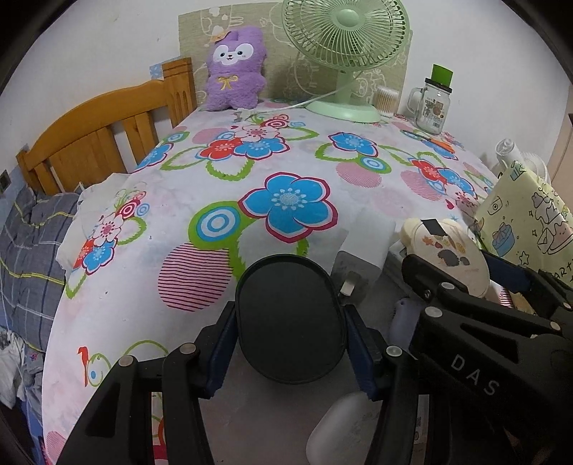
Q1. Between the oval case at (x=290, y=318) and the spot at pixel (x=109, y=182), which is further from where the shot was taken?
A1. the spot at pixel (x=109, y=182)

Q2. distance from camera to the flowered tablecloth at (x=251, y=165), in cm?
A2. 23.4 cm

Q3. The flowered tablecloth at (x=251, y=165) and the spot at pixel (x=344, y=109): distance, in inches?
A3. 10.7 in

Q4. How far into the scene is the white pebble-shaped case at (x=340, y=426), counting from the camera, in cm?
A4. 8.2 cm

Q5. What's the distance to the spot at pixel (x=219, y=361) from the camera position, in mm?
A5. 77 mm

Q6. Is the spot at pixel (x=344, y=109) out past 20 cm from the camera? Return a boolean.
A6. true

